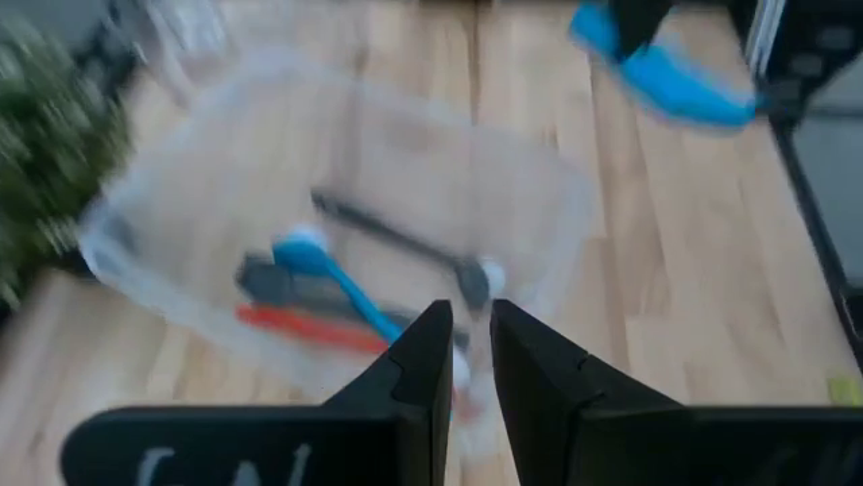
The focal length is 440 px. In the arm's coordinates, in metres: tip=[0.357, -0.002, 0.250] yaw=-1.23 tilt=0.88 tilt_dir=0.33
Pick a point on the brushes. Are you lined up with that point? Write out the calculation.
Brushes: at (337, 292)
Going straight down, the gripper lands at: (443, 444)
Offset right in the picture ≈ -0.091 m
Offset up in the picture ≈ 0.119 m
Picture right, in the arm's axes = (cos(yaw), sin(yaw)) = (cos(-1.23), sin(-1.23)) = (0.334, -0.942)
Picture up, in the arm's axes = (-sin(yaw), cos(yaw)) = (0.942, 0.334)
Move = offset right * picture right + offset up * picture up = -0.091 * (0.334, -0.942) + 0.119 * (0.942, 0.334) = (0.082, 0.125) m
Target = tip + move = (0.357, -0.002) + (0.082, 0.125) = (0.439, 0.123) m
Distance to move = sqrt(0.082^2 + 0.125^2) = 0.149 m
Lined up (within 0.02 m)? 0.149 >= 0.02, so no
